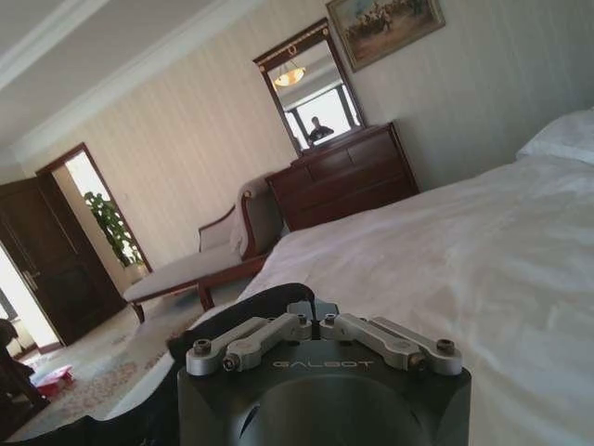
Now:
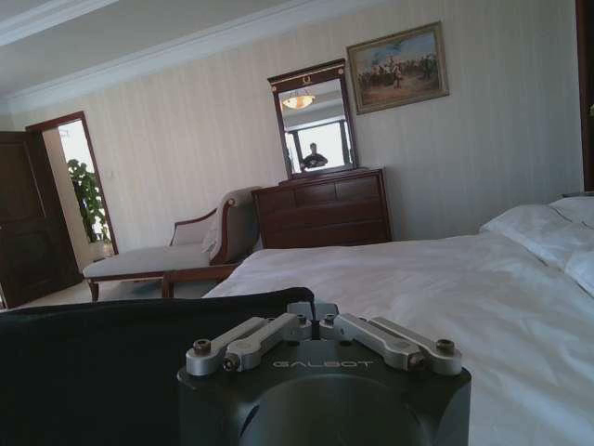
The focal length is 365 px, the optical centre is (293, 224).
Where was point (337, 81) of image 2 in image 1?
[324, 43]
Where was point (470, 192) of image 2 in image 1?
[491, 123]
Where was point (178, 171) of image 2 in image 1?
[189, 177]
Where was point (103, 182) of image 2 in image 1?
[121, 206]
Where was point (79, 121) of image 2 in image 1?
[82, 152]
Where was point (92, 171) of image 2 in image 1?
[108, 198]
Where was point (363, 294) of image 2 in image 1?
[409, 253]
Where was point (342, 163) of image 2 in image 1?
[348, 129]
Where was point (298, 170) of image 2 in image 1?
[306, 146]
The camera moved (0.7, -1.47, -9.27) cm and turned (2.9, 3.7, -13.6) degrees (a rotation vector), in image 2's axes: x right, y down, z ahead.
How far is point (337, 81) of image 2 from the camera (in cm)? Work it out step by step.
Match in image 1: (324, 43)
Lens distortion: small
Corrected for the turn = (324, 43) rotated by (-2.9, -3.7, 13.6) degrees = (338, 76)
Disparity in y = 76 - 81 = -5 px, too small to triangulate
Depth ≈ 333.4 cm
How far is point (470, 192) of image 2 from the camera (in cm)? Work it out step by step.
Match in image 1: (491, 123)
Lens distortion: small
Corrected for the turn = (491, 123) rotated by (-2.9, -3.7, 13.6) degrees = (475, 190)
Disparity in x = 475 - 470 = 5 px, too small to triangulate
Depth ≈ 323.2 cm
